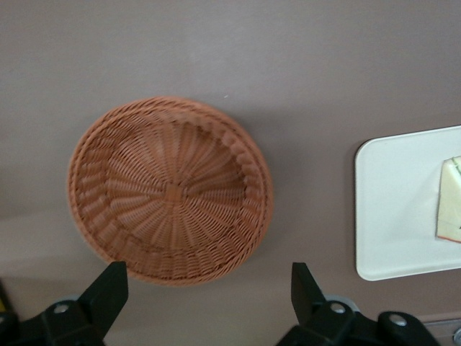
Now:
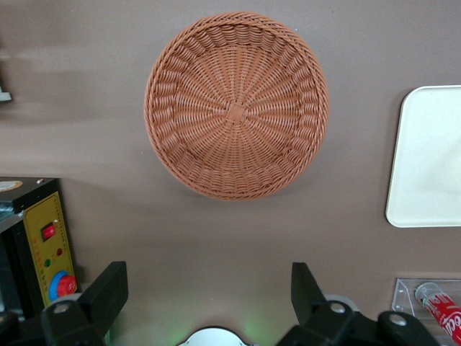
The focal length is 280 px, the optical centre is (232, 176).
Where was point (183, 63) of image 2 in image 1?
[106, 150]
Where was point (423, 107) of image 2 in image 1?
[378, 157]
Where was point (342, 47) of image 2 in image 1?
[280, 108]
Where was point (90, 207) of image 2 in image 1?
[39, 302]
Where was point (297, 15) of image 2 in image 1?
[224, 81]
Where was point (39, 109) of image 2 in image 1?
out of view
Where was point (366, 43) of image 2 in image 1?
[305, 101]
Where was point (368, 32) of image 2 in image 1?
[305, 89]
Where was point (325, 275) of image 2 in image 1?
hidden
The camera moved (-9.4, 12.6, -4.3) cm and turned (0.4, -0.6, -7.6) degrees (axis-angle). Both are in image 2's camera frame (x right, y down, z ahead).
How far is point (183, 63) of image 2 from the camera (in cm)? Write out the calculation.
Match in image 1: (106, 150)
Lens distortion: small
Corrected for the turn = (106, 150) rotated by (-0.4, 0.6, 7.6) degrees = (114, 136)
Shift in y = 136 - 63 = 73 px
Pixels from centre = 136 - 176 = -40 px
Depth = (focal length · move down - pixels from centre · move ahead) / shift = (280 · 12.6 - (-40) · (-4.3)) / 73 = (3528 - 172) / 73 = 3356 / 73 = 46.0 cm
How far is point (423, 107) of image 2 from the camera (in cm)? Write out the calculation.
Match in image 1: (378, 157)
Lens distortion: small
Corrected for the turn = (378, 157) rotated by (-0.4, 0.6, 7.6) degrees = (383, 179)
Shift in y = 179 - 107 = 72 px
Pixels from centre = 179 - 176 = 3 px
Depth = (focal length · move down - pixels from centre · move ahead) / shift = (280 · 12.6 - 3 · (-4.3)) / 72 = (3528 - (-12.9)) / 72 = 3540.9 / 72 = 49.2 cm
